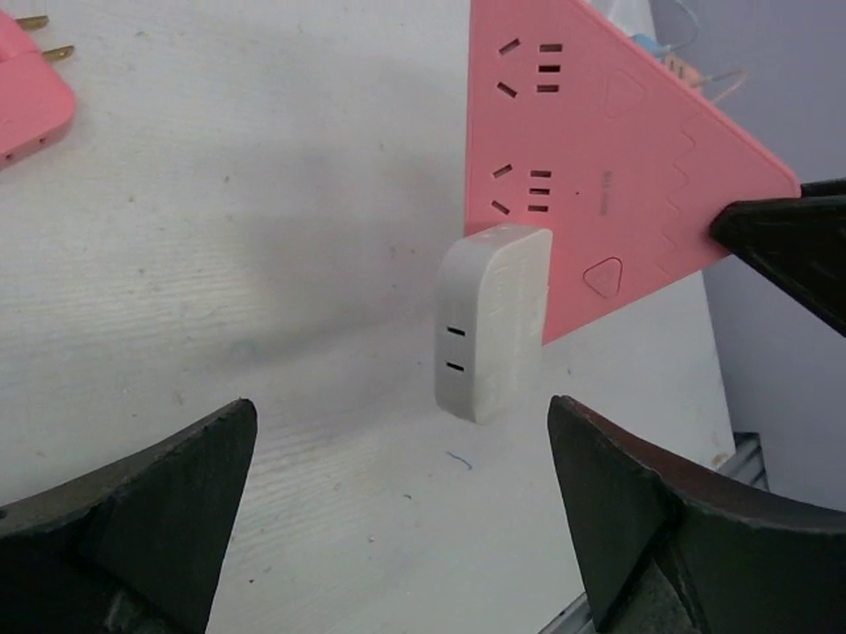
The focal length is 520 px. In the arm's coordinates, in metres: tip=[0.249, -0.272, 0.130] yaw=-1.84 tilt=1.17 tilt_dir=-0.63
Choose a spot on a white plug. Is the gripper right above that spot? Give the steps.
White plug: pixel (495, 271)
Spot straight below the gripper: (244, 413)
Gap right in the picture ≈ 0.022 m
Gap up in the picture ≈ 0.041 m
Picture right, in the arm's axes = (cos(yaw), sin(yaw)) = (cos(-1.84), sin(-1.84)) = (-0.266, -0.964)
Picture up, in the arm's axes = (-sin(yaw), cos(yaw)) = (0.964, -0.266)
Move = gap right × picture right + gap up × picture up = 0.022 × (-0.266, -0.964) + 0.041 × (0.964, -0.266) = (0.034, -0.032) m
Goal = tip + move = (0.249, -0.272) + (0.034, -0.032) = (0.283, -0.304) m
Length of the move = √(0.034² + (-0.032)²) = 0.047 m
Lined up (within 0.02 m)? 0.047 ≥ 0.02, so no
